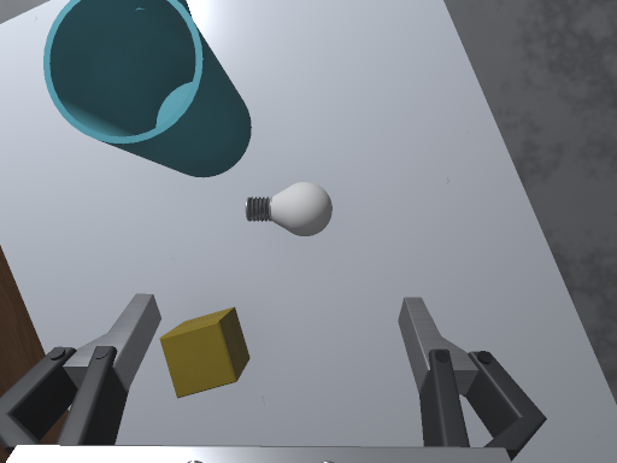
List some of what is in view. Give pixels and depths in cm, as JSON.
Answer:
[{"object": "block", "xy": [205, 352], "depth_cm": 20.4}, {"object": "bulb", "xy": [294, 209], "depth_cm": 20.4}, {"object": "mug", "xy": [145, 83], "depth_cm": 21.3}]

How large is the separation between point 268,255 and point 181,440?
15.2cm

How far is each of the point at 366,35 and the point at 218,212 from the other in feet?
0.542

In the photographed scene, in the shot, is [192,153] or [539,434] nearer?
[192,153]

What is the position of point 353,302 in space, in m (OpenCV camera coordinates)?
(0.032, 0.051, 0.239)

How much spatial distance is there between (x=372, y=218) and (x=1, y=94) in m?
0.292

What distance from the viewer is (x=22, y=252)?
250mm

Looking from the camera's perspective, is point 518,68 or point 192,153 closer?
point 192,153

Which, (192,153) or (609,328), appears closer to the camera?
(192,153)

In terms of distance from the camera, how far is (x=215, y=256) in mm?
243

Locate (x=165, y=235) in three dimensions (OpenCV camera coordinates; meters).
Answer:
(-0.105, 0.003, 0.244)

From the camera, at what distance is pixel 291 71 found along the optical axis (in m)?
0.239

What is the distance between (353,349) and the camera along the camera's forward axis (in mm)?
239

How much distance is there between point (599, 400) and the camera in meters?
0.231

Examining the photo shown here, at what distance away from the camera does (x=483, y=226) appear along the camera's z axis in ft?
0.767

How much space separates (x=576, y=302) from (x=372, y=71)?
216 millimetres

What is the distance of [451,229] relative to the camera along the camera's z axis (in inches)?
9.25

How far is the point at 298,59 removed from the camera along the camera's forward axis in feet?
0.783
